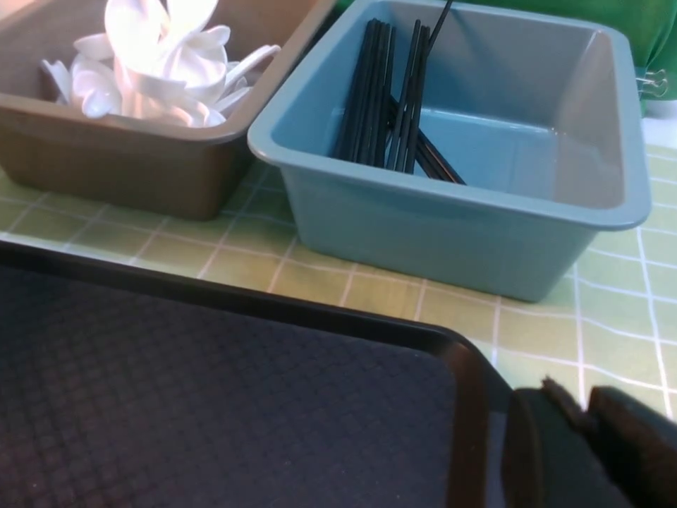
Q: Tell me the distance from the viewpoint to the surface at 386,231.
Options: 39.0 centimeters | 196.4 centimeters | 114.6 centimeters | 66.9 centimeters
A: 39.0 centimeters
Q: Which object, the surface at 662,139 or the surface at 453,240, has more distance to the camera?
Options: the surface at 453,240 | the surface at 662,139
A: the surface at 662,139
Q: Between the surface at 55,422 and the surface at 371,458, what's the distance?
Options: 9.3 centimeters | 16.0 centimeters
A: 16.0 centimeters
Q: Find the depth of the surface at 371,458.
Options: 52.3 centimeters | 87.6 centimeters | 146.7 centimeters | 31.2 centimeters
A: 31.2 centimeters
Q: Distance of the surface at 509,114 from the lens?
Options: 95.6 centimeters | 58.3 centimeters
A: 58.3 centimeters
Q: How far is the surface at 55,422 from where the picture was taken?
Options: 31.7 centimeters | 65.3 centimeters
A: 31.7 centimeters
